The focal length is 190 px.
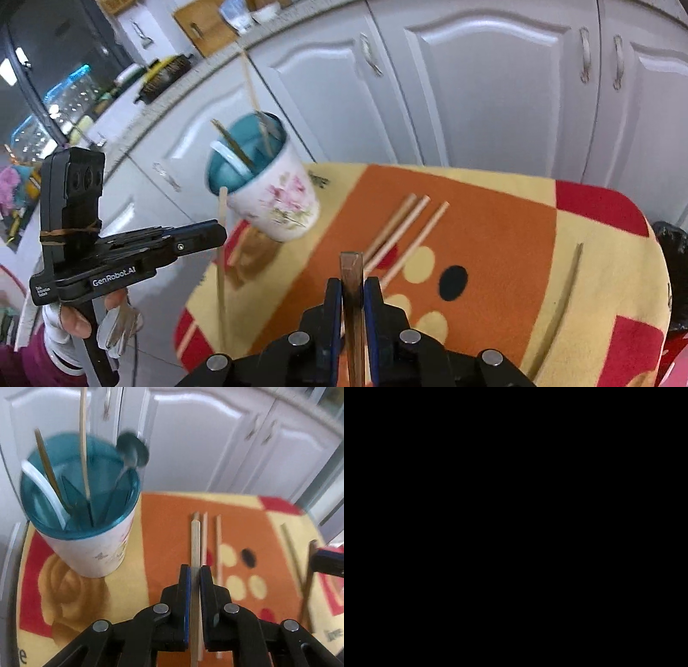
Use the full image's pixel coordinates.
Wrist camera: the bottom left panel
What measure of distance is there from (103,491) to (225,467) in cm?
56.1

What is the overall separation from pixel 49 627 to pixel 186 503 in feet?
0.985

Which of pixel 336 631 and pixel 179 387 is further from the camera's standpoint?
pixel 179 387

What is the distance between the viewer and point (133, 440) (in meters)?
0.169

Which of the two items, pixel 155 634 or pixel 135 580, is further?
pixel 135 580

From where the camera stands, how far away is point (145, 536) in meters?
0.294

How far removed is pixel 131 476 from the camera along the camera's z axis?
194mm

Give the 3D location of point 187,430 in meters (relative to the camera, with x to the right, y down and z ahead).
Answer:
(0.041, -0.292, 0.538)

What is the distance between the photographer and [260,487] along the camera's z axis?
780 millimetres

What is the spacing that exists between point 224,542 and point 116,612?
0.669 feet

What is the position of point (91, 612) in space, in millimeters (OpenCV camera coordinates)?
(-103, 105, 210)

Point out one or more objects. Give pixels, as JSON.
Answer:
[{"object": "pale wooden chopstick", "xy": [195, 540]}]

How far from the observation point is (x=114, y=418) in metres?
0.471

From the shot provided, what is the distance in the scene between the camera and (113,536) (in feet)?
0.561

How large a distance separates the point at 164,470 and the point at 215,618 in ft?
2.067

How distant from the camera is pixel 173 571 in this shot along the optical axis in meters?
0.268

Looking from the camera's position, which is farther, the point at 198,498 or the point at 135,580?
the point at 198,498

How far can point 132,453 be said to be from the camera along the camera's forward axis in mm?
179
